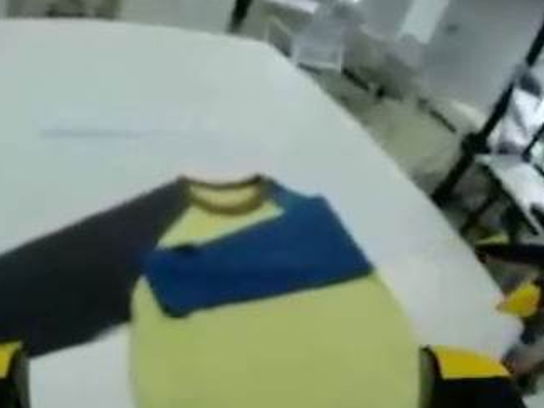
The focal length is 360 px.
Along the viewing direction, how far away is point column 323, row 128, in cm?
80.8 cm.
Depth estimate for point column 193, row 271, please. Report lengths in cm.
37.9 cm.
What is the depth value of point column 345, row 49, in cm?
246.6 cm.
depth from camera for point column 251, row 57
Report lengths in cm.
100.8 cm.
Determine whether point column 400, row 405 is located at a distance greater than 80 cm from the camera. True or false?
False.
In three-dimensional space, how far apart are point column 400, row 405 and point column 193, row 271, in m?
0.289 m.
